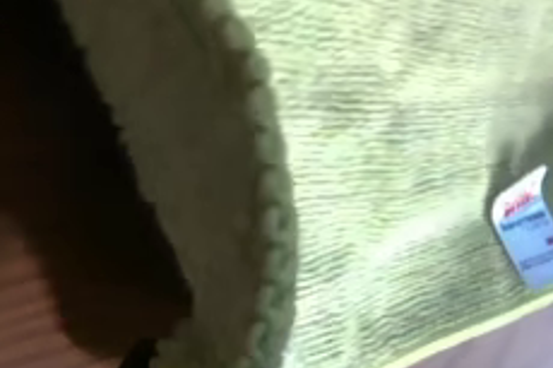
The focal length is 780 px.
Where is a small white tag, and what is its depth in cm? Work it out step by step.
Position in the image: (539, 251)
Opposite edges: (516, 184), (547, 286)
Apparent size = sqrt((547 - 516)^2 + (286 - 184)^2) = 107 px
Physical size: about 4.0 cm
Depth = focal length * physical size / apparent size = 780 * 4.0 / 107 = 29.2 cm
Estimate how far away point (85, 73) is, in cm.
11.4
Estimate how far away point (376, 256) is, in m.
0.20
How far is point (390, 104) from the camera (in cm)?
18.6
